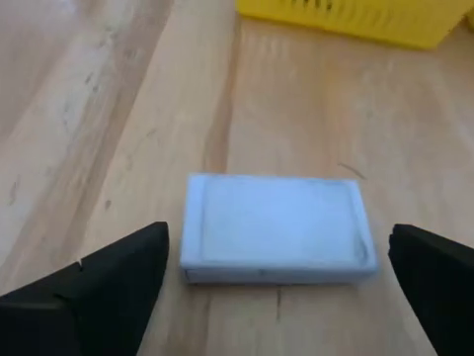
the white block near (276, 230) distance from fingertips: 0.3 inches.
